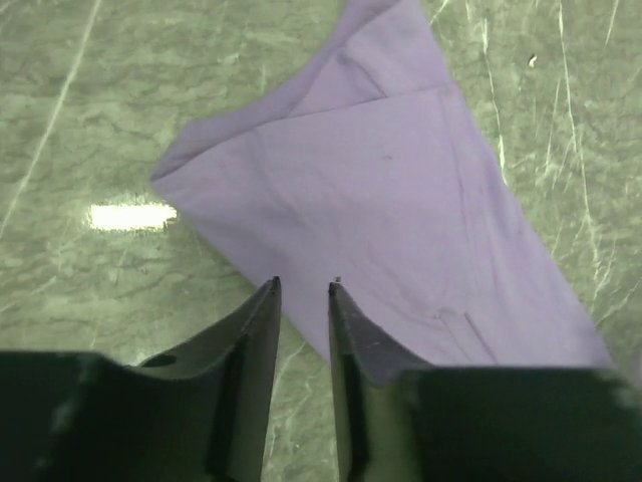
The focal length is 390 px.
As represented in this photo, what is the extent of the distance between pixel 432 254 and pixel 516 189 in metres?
0.126

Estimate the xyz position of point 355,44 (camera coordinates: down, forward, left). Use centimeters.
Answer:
(-16.8, 33.0, -3.1)

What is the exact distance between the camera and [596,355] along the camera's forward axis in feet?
1.429

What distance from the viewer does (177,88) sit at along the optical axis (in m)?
0.288

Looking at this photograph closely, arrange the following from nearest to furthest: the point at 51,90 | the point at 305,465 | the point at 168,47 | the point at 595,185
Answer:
the point at 51,90, the point at 168,47, the point at 305,465, the point at 595,185

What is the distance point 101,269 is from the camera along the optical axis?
0.278m

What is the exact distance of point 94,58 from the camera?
0.270m

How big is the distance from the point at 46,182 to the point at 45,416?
0.291 meters

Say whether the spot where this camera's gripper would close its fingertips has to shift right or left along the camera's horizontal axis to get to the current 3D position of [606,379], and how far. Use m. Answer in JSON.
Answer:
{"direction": "right", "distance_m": 0.030}

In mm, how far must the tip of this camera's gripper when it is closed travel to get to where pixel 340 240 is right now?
175

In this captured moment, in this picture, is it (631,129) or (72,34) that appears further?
(631,129)

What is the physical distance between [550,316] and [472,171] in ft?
0.606

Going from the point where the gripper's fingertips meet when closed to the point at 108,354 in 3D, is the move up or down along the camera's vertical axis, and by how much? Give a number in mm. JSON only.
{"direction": "down", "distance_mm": 63}

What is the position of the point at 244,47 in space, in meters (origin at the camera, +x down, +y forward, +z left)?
(-0.151, 0.302, 0.058)

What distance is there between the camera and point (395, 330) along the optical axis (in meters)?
0.334

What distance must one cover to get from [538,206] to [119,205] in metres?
0.388

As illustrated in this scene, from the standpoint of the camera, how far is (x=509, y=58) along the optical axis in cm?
38.2

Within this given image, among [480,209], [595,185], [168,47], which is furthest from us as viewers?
[595,185]

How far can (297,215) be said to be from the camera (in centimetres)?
31.3

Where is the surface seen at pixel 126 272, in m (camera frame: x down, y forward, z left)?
(0.021, 0.283, 0.140)

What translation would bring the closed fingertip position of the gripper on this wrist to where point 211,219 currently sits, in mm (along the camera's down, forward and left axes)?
(-36, 149, 76)

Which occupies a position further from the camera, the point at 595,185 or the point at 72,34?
the point at 595,185

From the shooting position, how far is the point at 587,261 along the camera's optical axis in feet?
1.403

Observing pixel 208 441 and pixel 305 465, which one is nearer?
pixel 208 441

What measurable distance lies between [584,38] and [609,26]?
0.039 meters

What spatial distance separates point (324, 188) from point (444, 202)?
11.0 cm

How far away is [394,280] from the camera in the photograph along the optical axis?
0.333 m
